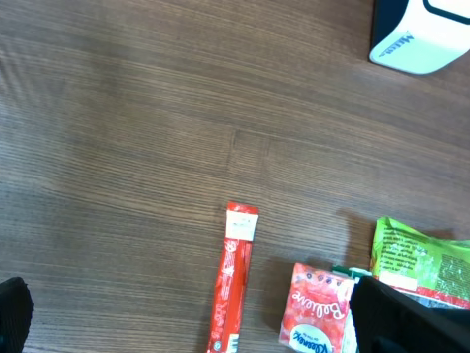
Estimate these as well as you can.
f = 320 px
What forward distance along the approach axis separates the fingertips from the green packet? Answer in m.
0.178
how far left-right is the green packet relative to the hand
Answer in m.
0.227 right
